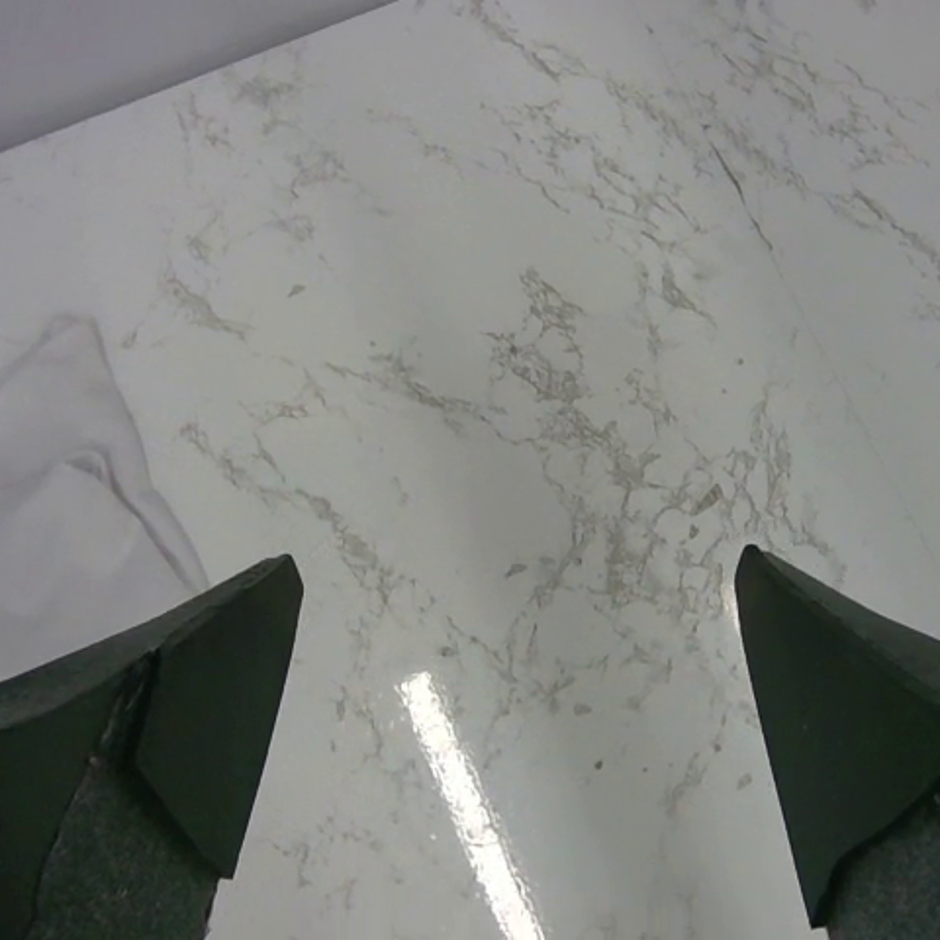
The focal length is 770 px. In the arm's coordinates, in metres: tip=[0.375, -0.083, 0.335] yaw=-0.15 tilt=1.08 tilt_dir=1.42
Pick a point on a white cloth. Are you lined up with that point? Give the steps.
White cloth: pixel (34, 543)
Where the gripper would land if lowered straight down: (525, 611)
Error right in the picture ~ -0.302 m
Error up in the picture ~ 0.041 m
Picture right, in the arm's axes = (cos(yaw), sin(yaw)) = (cos(-0.15), sin(-0.15)) = (0.989, -0.149)
Picture up, in the arm's axes = (-sin(yaw), cos(yaw)) = (0.149, 0.989)
Move = error right * picture right + error up * picture up = -0.302 * (0.989, -0.149) + 0.041 * (0.149, 0.989) = (-0.293, 0.086) m
New position = tip + move = (0.375, -0.083) + (-0.293, 0.086) = (0.082, 0.003) m
Length of the move = sqrt((-0.293)**2 + 0.086**2) = 0.305 m
Lined up (within 0.02 m)? 0.305 >= 0.02, so no
